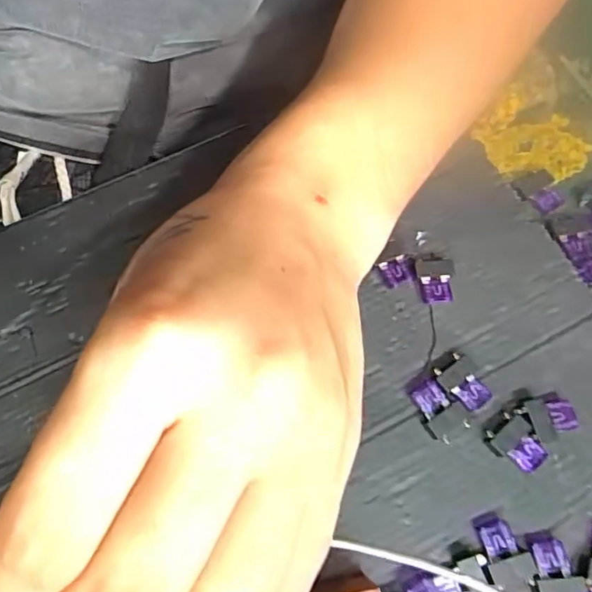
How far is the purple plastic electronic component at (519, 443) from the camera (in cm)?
20.2
